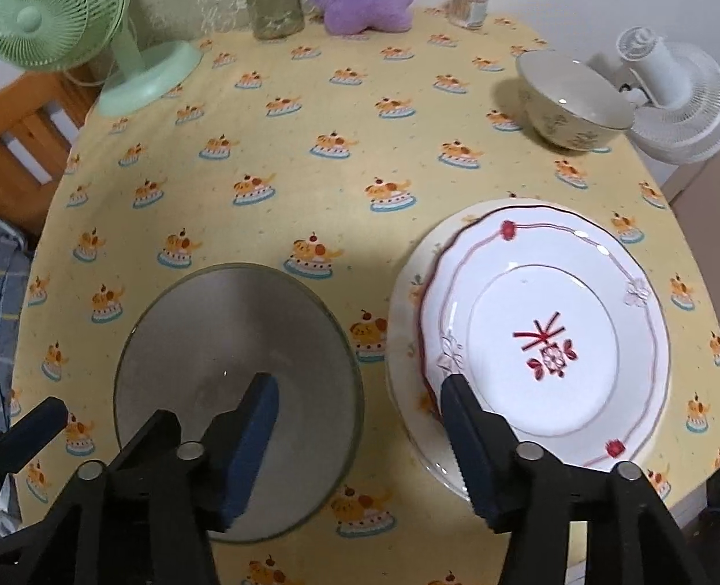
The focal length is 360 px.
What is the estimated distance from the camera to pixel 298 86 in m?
0.35

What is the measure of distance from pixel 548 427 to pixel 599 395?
0.141 ft

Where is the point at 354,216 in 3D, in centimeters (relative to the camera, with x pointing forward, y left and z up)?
(27.2, 0.4, 5.9)

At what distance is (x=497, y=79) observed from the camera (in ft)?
1.14

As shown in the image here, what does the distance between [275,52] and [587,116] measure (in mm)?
387

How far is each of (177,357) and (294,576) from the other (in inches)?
6.19

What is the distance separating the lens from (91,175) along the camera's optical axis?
312mm

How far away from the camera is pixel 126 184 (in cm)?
30.1

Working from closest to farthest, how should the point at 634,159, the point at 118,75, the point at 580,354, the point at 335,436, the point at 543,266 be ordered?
1. the point at 335,436
2. the point at 580,354
3. the point at 543,266
4. the point at 634,159
5. the point at 118,75

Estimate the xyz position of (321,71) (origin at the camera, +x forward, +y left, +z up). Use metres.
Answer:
(0.356, 0.045, 0.256)

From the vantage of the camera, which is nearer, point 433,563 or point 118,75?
point 433,563

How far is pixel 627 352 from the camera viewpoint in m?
0.19

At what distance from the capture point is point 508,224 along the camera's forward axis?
8.27 inches

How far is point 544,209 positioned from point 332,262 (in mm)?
155

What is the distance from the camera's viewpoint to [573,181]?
0.29 metres

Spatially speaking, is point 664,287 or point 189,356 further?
point 664,287

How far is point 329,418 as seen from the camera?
0.14m

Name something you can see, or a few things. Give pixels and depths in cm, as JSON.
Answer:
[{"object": "wide bowl", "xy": [216, 338], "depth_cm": 16.8}, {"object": "small bowl", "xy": [572, 99], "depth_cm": 29.0}]
